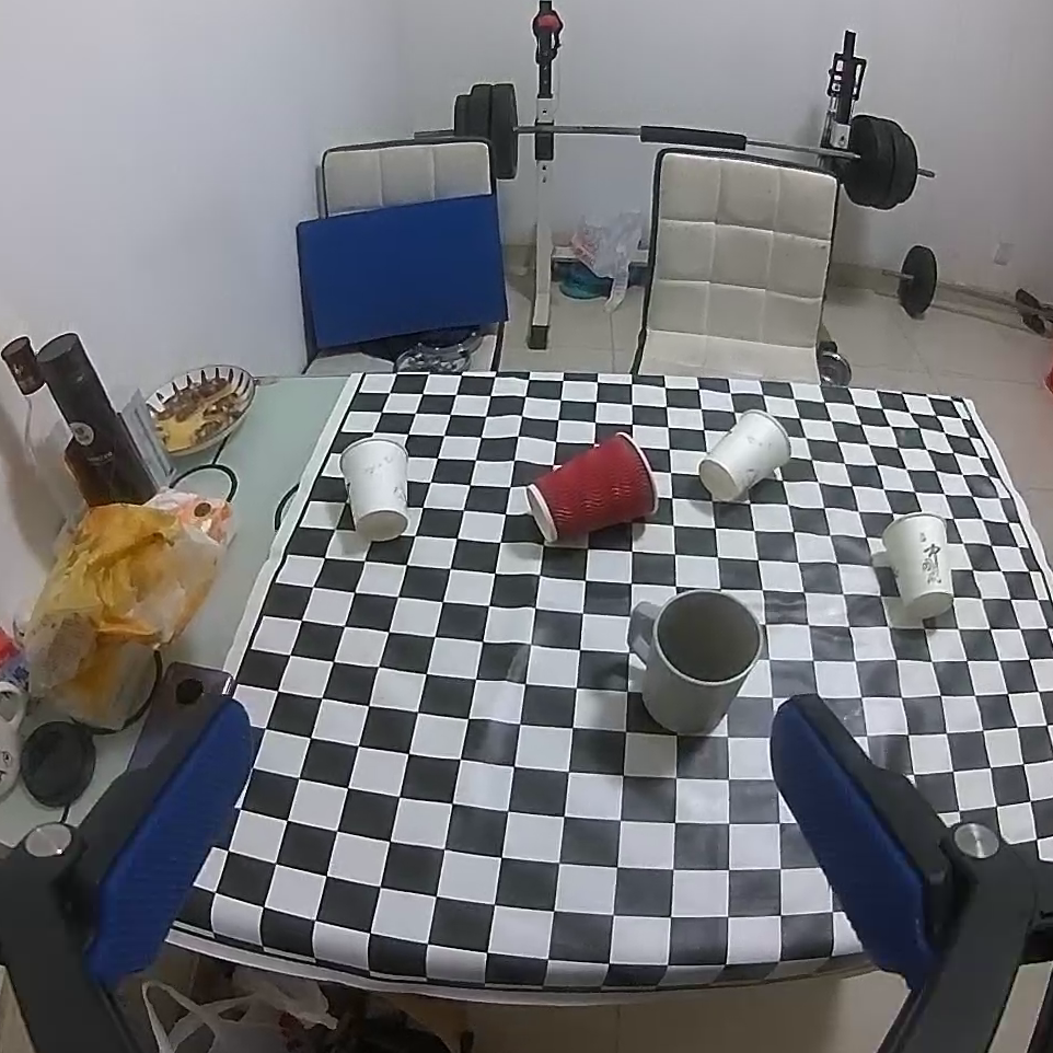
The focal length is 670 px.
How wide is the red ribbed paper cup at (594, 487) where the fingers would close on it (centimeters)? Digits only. 7.7
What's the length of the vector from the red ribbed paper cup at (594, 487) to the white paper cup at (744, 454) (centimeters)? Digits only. 17.2
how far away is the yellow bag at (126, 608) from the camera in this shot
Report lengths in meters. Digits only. 0.453
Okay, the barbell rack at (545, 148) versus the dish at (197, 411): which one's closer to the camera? dish
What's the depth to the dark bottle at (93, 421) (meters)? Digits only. 0.578
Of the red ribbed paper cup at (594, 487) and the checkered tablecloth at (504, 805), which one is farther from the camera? red ribbed paper cup
